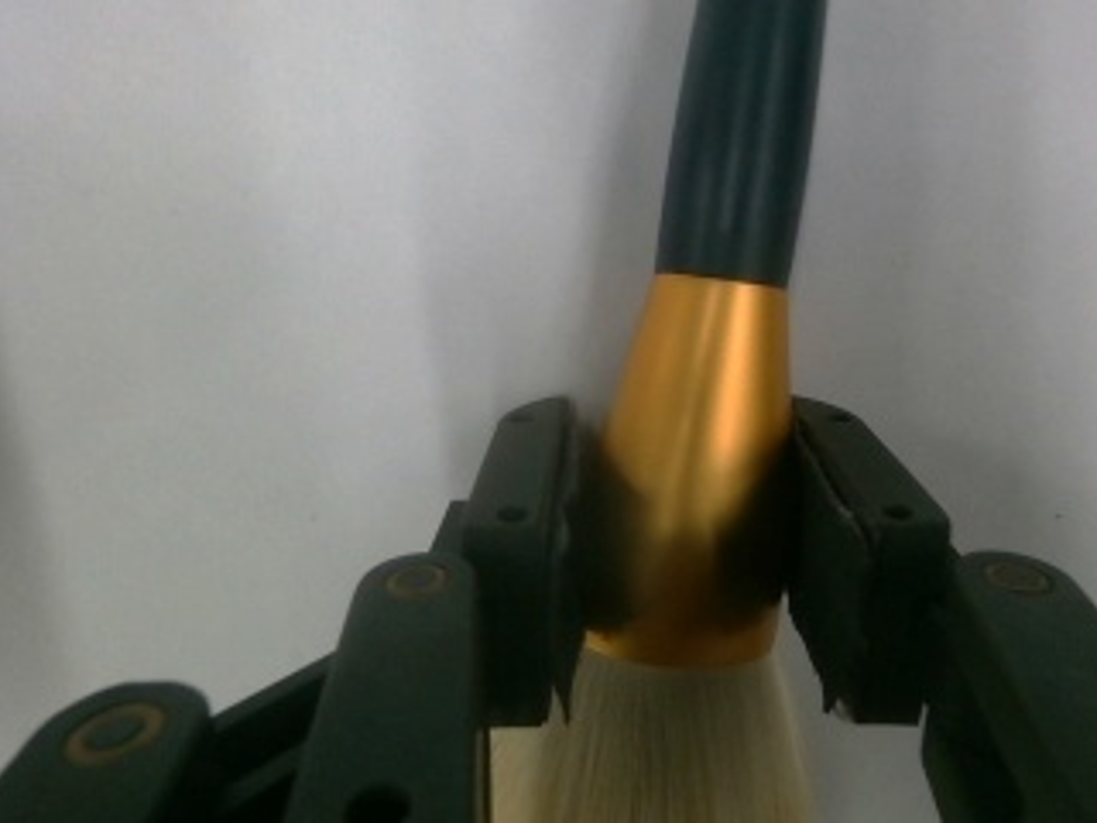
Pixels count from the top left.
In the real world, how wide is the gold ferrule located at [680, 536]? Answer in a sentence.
In reality, the gold ferrule located at [680, 536] is 21 mm wide.
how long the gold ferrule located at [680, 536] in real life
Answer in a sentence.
Measured end to end, the gold ferrule located at [680, 536] is approximately 40 mm.
